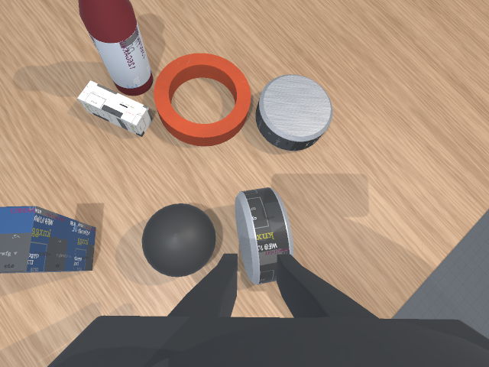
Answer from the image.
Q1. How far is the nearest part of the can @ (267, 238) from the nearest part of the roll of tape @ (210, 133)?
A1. 7.3 centimeters

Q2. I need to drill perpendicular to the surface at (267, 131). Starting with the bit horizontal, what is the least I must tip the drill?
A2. 1°

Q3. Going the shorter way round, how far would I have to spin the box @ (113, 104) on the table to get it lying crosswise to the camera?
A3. 24°

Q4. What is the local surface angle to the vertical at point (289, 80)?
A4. 90°

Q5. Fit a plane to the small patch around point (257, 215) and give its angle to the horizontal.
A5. 16°

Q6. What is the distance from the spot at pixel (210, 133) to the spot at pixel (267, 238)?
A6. 14.0 centimeters

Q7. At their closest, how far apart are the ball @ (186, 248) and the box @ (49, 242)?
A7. 5.3 centimeters

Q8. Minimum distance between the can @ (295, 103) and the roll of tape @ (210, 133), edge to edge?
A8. 0.9 centimeters

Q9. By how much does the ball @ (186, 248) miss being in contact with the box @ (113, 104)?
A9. 9.4 centimeters

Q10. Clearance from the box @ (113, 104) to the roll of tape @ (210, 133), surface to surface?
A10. 0.8 centimeters

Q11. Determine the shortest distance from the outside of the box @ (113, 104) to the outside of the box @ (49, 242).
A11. 10.8 centimeters

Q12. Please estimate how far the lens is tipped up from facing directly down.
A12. 18°

